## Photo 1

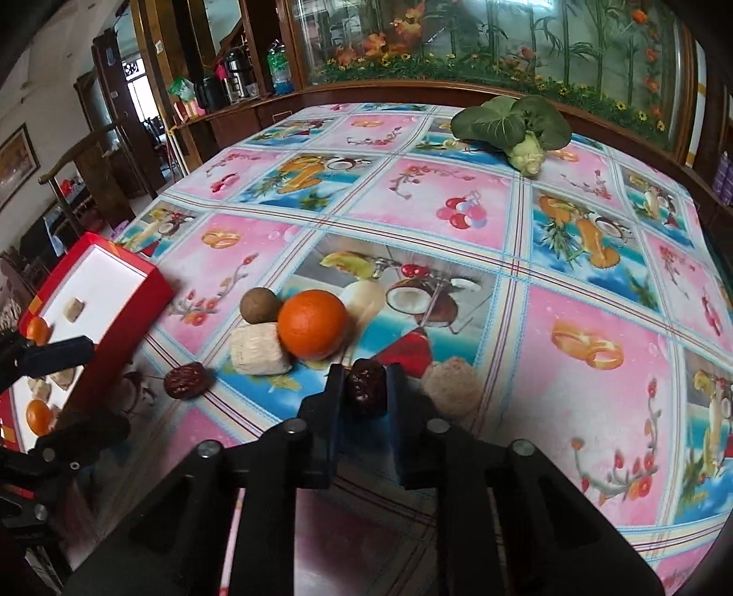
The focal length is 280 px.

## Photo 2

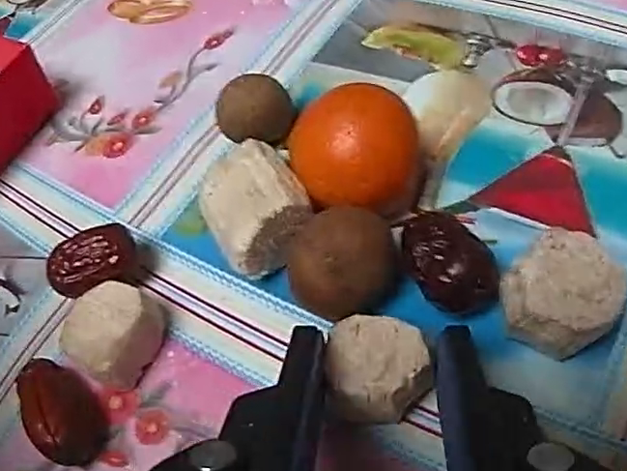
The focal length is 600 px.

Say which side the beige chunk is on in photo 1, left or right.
Left
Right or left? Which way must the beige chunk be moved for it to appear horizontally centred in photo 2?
Left
